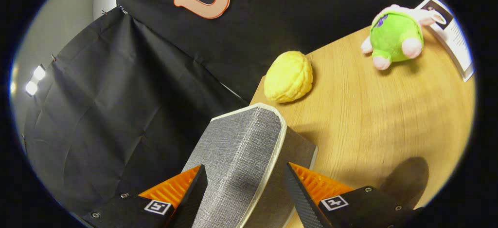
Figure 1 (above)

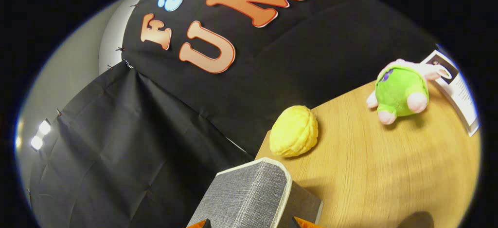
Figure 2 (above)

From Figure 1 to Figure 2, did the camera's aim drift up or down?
up

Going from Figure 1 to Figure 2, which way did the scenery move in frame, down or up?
down

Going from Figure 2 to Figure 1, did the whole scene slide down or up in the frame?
up

